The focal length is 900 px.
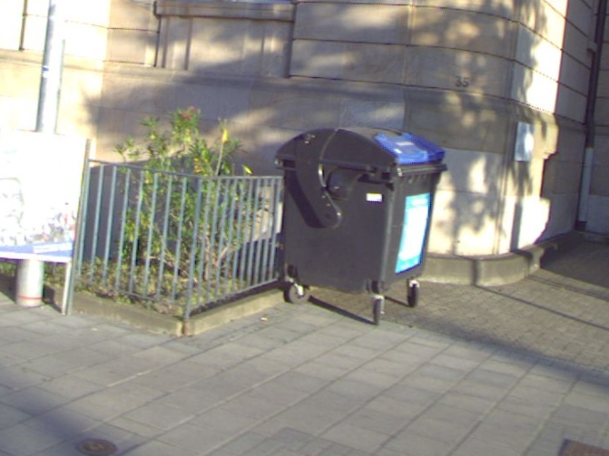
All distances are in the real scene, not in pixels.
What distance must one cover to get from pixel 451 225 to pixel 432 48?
1754 mm

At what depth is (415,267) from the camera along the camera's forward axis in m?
7.58

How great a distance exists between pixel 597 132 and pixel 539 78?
135 inches

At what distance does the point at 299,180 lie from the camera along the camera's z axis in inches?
284

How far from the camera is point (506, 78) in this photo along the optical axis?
382 inches

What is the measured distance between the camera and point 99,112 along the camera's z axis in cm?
1094

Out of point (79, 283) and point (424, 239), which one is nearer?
point (79, 283)

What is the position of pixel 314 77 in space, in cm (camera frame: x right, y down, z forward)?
(9, -159, 978)

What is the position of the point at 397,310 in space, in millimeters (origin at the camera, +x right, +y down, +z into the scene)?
(773, 667, 7829)

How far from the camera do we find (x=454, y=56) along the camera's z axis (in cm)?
931

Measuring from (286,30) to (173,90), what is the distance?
1.54 meters

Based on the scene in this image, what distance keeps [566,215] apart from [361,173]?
269 inches

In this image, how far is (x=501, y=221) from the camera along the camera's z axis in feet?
32.3

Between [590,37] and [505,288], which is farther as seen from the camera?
[590,37]

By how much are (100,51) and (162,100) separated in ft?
3.71

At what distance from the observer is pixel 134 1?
10787 millimetres

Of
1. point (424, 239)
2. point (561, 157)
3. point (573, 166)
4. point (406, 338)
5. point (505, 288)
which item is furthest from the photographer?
point (573, 166)

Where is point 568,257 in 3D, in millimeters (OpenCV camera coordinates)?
(3319, 340, 11931)

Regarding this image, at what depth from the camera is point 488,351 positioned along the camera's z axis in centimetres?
687

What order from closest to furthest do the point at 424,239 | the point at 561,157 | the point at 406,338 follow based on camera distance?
the point at 406,338, the point at 424,239, the point at 561,157

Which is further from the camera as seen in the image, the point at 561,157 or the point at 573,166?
the point at 573,166

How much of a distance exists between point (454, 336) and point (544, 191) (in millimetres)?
5401

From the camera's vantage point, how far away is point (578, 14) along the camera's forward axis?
12.4 metres
